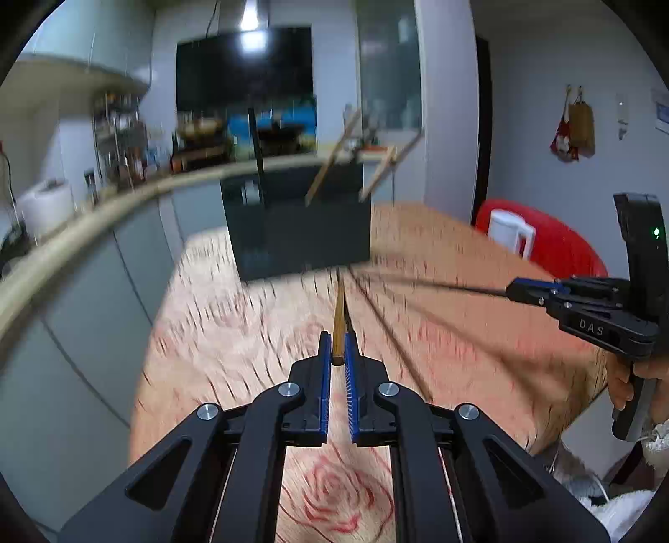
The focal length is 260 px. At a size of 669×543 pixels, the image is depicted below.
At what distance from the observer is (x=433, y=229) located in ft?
1.793

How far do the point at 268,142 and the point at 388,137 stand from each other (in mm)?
647

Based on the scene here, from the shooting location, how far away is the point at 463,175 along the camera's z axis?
1.031m

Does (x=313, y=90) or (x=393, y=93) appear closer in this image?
(x=393, y=93)

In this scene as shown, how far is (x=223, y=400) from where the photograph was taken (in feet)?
0.687

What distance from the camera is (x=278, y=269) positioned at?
38.2cm

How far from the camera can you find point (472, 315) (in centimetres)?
30.1

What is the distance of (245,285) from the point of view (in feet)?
1.250

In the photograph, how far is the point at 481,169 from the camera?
6.479 feet

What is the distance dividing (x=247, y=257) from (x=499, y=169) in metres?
2.438

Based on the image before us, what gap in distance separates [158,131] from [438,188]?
67.53 inches

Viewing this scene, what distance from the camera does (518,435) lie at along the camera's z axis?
152mm

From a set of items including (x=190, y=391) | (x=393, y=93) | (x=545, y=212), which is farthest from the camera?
(x=545, y=212)

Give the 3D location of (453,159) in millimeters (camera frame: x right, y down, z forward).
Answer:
(537, -527, 981)

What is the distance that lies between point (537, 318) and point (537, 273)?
153 mm

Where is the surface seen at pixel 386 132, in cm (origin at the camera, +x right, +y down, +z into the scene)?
(29.0, -79.1, 123.2)

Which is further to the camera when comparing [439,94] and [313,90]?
[313,90]
